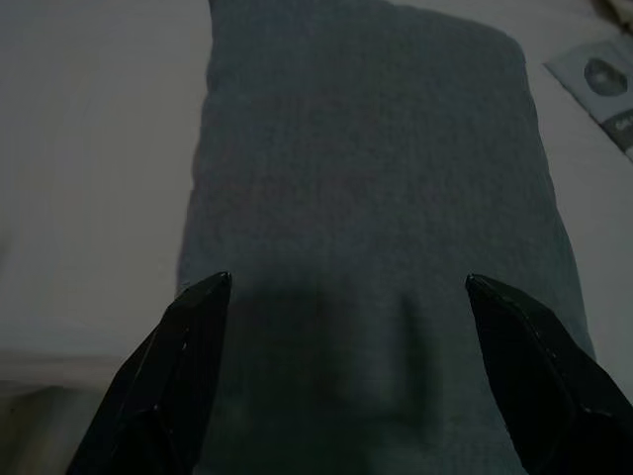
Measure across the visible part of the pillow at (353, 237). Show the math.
Real size ≈ 21.3 cm
Opposite edges: (183, 237), (568, 237)
Size in the image = 568 − 183 = 385 px
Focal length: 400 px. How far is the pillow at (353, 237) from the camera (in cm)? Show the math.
Depth = focal length × real size ÷ size in the image = 400 × 21.3 ÷ 385 = 22.1 cm
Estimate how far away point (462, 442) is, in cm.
16.3
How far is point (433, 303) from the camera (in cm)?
18.2
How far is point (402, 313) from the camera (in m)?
0.180
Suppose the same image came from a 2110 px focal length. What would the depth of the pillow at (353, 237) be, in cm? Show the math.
Depth = focal length × real size ÷ size in the image = 2110 × 21.3 ÷ 385 = 116.7 cm
